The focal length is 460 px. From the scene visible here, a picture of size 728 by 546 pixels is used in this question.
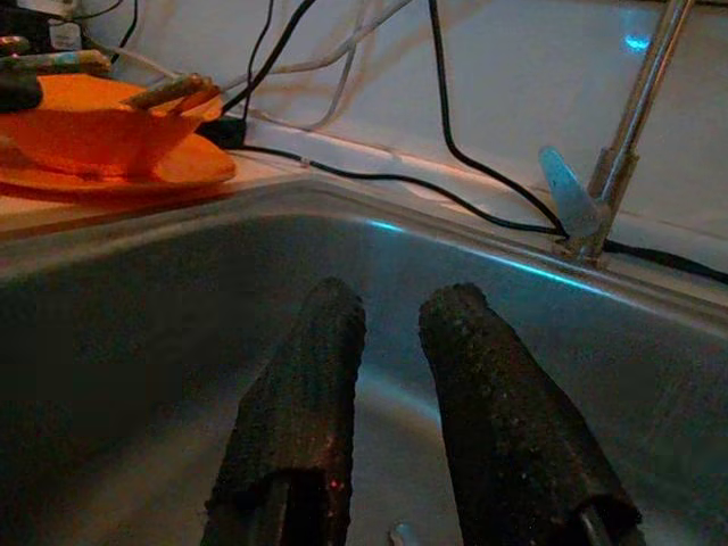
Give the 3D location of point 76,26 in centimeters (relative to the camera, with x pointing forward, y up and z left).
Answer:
(60.0, 31.5, 37.7)

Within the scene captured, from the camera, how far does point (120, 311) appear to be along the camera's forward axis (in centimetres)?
26.8

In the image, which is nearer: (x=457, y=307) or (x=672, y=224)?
(x=457, y=307)

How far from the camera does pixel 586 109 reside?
0.378 metres

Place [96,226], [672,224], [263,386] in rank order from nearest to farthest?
1. [263,386]
2. [96,226]
3. [672,224]

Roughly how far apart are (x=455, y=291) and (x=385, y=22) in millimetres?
406

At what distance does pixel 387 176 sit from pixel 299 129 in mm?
125

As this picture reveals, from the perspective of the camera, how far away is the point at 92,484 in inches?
11.08

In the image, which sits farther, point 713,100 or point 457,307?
point 713,100

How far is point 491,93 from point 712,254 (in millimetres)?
228

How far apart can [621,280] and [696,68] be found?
166 millimetres

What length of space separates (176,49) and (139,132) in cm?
31.8

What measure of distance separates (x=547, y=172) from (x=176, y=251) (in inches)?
10.64

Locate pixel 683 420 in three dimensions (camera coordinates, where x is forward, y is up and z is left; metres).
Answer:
(0.311, -0.109, -0.224)

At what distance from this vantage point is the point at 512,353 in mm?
72

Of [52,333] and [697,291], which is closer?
[52,333]

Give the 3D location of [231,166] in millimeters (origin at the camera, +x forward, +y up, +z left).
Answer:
(394, 85, 113)

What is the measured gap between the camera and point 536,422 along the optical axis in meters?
0.060

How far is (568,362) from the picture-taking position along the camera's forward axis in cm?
34.5

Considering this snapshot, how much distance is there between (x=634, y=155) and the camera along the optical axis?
0.334 meters

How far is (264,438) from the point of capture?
61 mm

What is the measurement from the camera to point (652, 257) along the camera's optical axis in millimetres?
380

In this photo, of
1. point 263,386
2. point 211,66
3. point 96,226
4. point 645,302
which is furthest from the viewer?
point 211,66
